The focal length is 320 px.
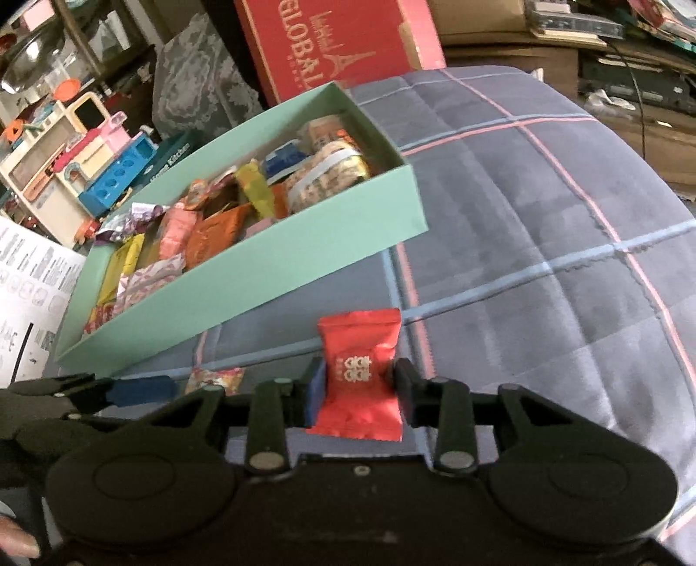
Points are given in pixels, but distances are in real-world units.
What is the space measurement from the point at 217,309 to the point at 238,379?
0.059 m

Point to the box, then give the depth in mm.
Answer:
(244,278), 211 mm

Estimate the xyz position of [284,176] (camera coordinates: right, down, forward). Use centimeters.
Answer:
(-7.2, -10.6, 29.0)

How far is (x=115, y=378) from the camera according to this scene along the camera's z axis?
0.244 metres

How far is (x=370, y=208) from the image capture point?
7.76 inches

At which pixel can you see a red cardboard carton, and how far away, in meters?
(331, 48), 0.456 meters

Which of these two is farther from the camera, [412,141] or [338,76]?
[338,76]

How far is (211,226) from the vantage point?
27.8cm

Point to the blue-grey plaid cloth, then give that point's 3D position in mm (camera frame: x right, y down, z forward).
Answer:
(544, 218), at (128, -48, 196)

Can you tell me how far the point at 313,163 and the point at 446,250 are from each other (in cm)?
11.0

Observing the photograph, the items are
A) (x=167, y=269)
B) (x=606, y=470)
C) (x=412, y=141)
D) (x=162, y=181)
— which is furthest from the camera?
(x=162, y=181)

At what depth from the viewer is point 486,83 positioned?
34.7cm

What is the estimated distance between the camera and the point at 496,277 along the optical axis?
18.4 centimetres

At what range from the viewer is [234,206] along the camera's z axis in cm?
30.9

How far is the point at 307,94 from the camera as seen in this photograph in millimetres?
334

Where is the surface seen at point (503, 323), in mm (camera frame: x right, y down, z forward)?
(79, 20, 167)

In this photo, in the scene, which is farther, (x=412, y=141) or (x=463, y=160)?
(x=412, y=141)

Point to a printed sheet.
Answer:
(25,282)

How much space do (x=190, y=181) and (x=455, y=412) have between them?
0.420 meters

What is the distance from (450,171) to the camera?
0.824 feet

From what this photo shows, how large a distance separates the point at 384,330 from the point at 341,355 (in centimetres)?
2.4
